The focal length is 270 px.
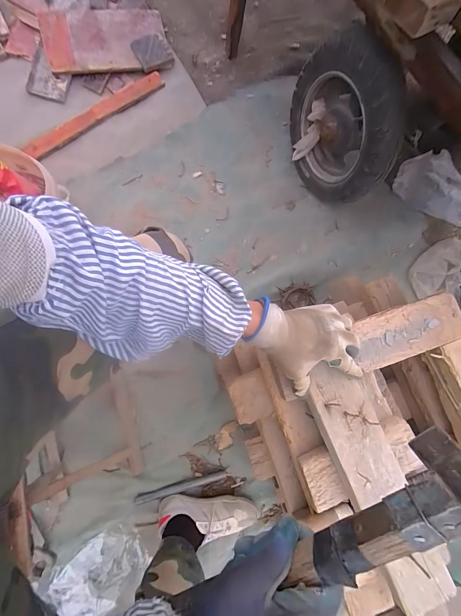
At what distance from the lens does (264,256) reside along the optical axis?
0.897 m

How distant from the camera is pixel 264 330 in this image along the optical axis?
34.4 centimetres

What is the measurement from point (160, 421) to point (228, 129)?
3.326 feet

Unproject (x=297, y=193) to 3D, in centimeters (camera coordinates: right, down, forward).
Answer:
(23.2, -39.2, 91.5)

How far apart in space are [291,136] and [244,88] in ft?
0.912

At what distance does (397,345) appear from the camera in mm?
466

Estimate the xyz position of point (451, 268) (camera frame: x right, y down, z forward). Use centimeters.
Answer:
(73.3, -13.2, 88.1)

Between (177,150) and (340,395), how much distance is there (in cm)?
92.8

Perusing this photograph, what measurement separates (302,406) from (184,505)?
0.478 metres

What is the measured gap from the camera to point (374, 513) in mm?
206

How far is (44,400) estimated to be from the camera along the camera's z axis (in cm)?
36.8

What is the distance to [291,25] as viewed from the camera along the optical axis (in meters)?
1.076

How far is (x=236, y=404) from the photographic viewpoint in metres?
0.508

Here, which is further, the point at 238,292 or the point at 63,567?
the point at 63,567

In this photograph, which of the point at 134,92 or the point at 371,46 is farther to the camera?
the point at 134,92

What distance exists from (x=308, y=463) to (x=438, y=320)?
342 mm

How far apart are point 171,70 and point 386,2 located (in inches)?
31.60

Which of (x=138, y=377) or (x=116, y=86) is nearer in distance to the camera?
(x=138, y=377)

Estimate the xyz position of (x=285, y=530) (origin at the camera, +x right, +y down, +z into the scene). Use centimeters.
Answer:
(4.8, 19.4, 23.2)

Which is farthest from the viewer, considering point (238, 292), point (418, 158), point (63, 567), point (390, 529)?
point (418, 158)

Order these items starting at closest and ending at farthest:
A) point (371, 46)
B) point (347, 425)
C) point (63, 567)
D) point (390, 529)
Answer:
point (390, 529)
point (347, 425)
point (371, 46)
point (63, 567)

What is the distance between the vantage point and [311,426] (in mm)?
472

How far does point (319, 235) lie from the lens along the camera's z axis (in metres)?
0.932
